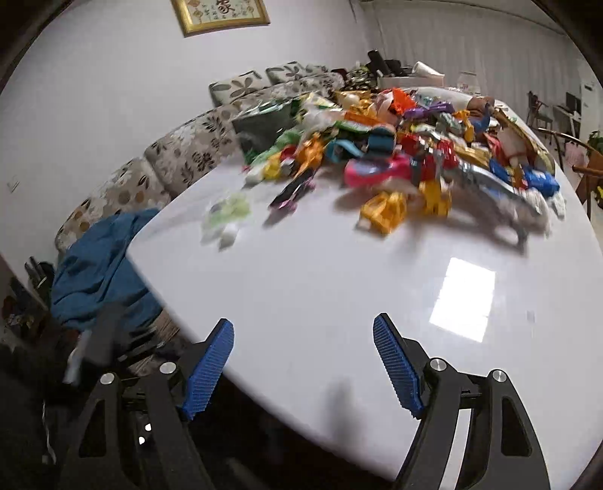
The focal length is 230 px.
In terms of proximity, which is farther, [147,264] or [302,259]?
[147,264]

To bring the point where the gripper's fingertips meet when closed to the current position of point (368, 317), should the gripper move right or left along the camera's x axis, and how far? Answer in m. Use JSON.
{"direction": "right", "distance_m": 0.049}

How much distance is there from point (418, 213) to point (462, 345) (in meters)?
0.15

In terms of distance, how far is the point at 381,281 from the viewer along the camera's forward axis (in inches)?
7.49

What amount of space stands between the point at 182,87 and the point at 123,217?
1141 mm

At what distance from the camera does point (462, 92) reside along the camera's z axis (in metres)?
0.40

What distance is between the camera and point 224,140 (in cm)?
141.8

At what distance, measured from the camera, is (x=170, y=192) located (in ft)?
4.08

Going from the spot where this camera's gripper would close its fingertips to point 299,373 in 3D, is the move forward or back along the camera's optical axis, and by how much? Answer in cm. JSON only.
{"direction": "forward", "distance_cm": 2.6}

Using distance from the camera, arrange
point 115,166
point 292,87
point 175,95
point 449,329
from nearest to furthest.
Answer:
point 449,329 → point 115,166 → point 175,95 → point 292,87

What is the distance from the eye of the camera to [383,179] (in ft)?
0.82

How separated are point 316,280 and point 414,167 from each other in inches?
6.56

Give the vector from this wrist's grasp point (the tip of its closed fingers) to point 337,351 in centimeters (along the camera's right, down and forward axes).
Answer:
(2.4, 2.9, 3.0)

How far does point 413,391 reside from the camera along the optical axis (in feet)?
0.21

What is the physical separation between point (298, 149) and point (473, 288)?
1.070ft

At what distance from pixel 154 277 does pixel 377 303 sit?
287 millimetres

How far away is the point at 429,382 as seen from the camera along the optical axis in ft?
0.22

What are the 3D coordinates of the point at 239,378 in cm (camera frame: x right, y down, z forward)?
(-5.0, 9.2, 16.1)

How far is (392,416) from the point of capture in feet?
0.39

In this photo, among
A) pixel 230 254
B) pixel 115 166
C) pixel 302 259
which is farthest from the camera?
pixel 115 166

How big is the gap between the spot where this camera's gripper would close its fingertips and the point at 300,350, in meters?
0.05

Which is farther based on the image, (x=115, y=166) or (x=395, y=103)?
(x=115, y=166)

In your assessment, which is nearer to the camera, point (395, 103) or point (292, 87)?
point (395, 103)

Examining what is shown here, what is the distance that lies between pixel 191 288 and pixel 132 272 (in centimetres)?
71.7

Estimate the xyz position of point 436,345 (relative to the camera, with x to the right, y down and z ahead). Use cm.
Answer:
(9.6, 6.1, 14.0)

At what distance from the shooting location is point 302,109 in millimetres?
402

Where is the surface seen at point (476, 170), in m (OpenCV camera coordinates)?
(0.177, -0.093, 0.175)
